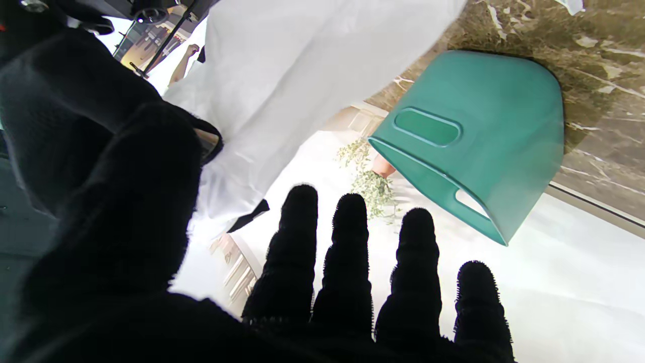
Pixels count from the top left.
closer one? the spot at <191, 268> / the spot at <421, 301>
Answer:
the spot at <421, 301>
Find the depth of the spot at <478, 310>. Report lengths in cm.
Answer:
10.7 cm
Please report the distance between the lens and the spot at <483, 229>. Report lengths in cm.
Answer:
42.9 cm
